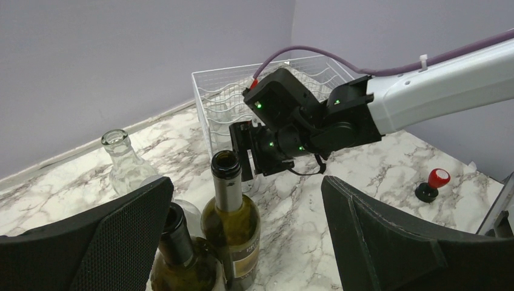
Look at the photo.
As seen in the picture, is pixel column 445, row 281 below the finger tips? yes
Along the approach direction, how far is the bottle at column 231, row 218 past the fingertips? 47 mm
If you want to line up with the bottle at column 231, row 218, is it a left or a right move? left
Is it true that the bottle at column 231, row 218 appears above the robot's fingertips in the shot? no
